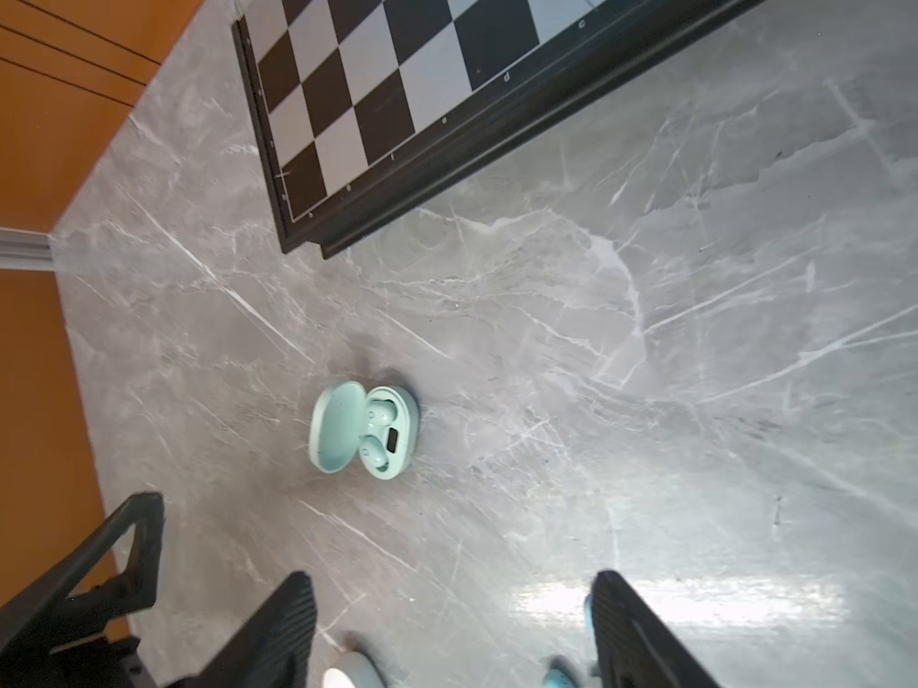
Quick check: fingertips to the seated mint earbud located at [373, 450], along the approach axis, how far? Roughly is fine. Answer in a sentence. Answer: Ignoring sideways offset, the seated mint earbud located at [373, 450] is ahead of the fingertips along the tool axis by 0.15m.
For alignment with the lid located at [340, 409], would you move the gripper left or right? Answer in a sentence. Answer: With the gripper as reference, the lid located at [340, 409] sits to the left.
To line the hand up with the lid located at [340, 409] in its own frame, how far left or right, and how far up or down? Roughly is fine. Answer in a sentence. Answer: To line the gripper up with the lid located at [340, 409] in its own frame, it should move 0.07m left and 0.07m down.
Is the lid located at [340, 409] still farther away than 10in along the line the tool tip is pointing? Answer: No.
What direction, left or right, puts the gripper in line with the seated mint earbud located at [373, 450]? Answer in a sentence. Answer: Measured against the claw, the seated mint earbud located at [373, 450] lies left.
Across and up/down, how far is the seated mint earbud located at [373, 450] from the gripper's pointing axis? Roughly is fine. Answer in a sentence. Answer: The alignment correction needed for the seated mint earbud located at [373, 450] in the gripper's frame is 0.05m left and 0.09m down.
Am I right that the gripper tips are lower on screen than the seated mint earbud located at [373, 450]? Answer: Yes.
